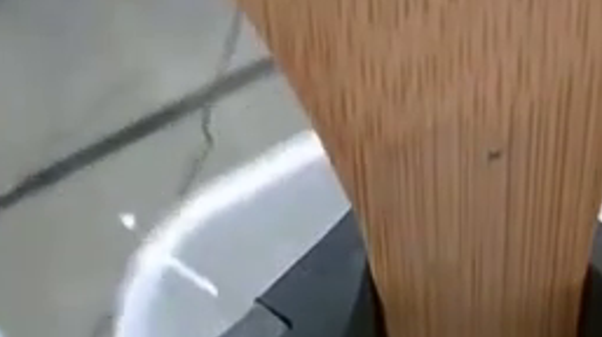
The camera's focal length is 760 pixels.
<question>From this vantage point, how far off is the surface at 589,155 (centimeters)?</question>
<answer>7.1 centimeters.</answer>
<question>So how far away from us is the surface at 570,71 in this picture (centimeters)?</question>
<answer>6.6 centimeters.</answer>
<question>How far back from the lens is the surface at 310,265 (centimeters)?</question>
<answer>8.5 centimeters.</answer>
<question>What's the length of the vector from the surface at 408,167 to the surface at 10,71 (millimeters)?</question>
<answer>2728 millimeters.</answer>
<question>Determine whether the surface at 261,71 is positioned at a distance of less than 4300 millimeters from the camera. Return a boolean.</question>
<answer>True</answer>
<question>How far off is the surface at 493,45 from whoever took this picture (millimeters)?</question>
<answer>66 millimeters.</answer>
